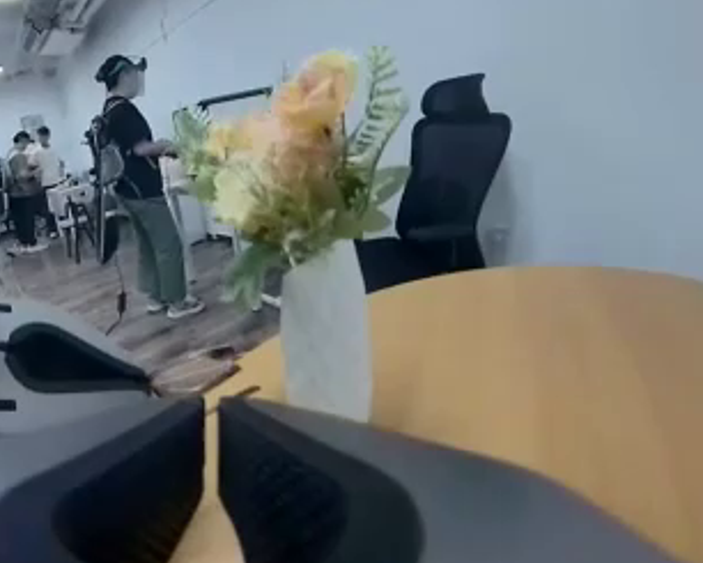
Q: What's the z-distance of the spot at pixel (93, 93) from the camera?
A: About 357.4 cm.
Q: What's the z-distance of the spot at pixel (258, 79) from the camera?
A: About 219.9 cm.
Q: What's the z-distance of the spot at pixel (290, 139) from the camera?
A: About 17.3 cm.
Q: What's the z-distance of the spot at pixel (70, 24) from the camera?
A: About 240.1 cm.
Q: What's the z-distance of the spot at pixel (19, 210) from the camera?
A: About 290.4 cm.
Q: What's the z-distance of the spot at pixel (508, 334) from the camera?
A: About 48.5 cm.
